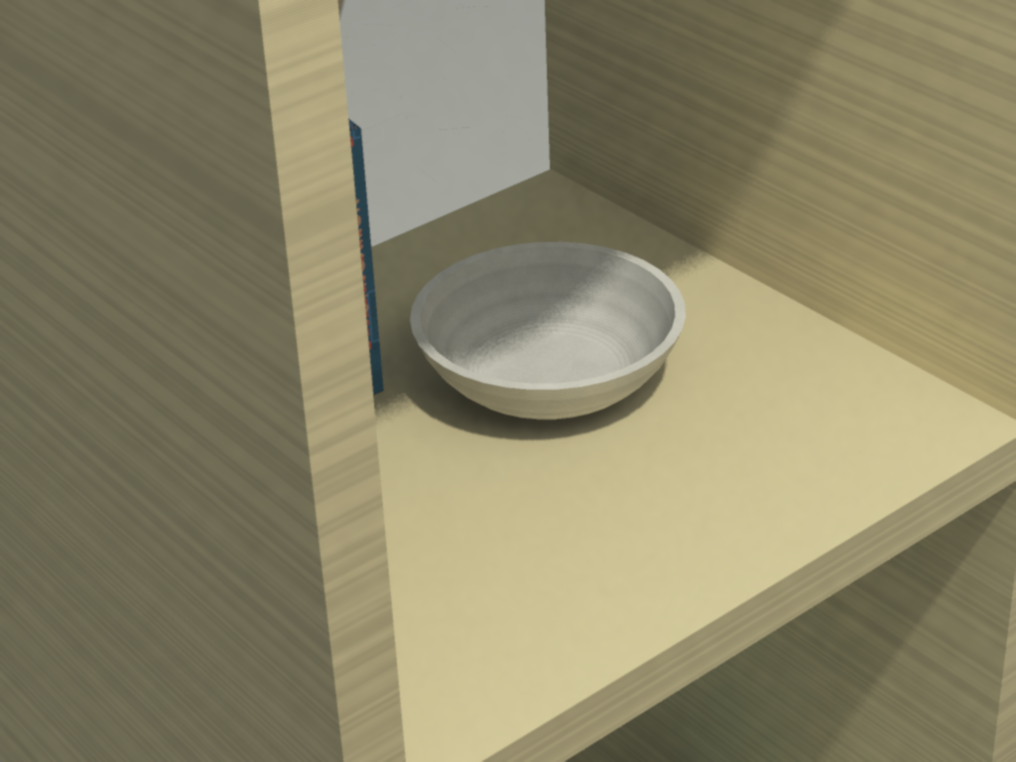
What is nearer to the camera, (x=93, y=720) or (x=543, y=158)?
(x=93, y=720)

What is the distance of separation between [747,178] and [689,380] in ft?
0.24

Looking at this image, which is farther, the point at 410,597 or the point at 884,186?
the point at 884,186

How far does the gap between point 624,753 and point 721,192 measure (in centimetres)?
28.3

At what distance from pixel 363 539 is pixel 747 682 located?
1.168ft

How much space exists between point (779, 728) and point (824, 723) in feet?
0.09

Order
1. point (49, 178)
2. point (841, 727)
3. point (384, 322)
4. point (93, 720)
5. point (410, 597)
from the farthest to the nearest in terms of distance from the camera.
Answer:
point (841, 727)
point (384, 322)
point (93, 720)
point (410, 597)
point (49, 178)

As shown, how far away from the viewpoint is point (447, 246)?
2.322 feet

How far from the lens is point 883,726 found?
723mm

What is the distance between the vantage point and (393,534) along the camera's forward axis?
22.93 inches

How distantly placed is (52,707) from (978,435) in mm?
280

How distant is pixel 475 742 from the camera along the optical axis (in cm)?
51.5

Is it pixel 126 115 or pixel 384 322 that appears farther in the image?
pixel 384 322

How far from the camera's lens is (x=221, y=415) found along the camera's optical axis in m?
0.46

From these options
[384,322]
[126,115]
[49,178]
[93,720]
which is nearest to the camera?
[126,115]

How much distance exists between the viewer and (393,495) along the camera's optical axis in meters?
0.60

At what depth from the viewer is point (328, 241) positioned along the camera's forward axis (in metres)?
0.41

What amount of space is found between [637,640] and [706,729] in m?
0.28

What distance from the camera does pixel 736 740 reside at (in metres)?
0.80

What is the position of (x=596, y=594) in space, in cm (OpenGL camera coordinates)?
(2.3, -5.5, -55.8)

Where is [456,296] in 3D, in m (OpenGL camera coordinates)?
(-0.015, 0.026, -0.648)

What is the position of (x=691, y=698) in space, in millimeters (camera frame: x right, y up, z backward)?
(69, -120, -812)

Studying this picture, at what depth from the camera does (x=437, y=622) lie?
55.2 centimetres
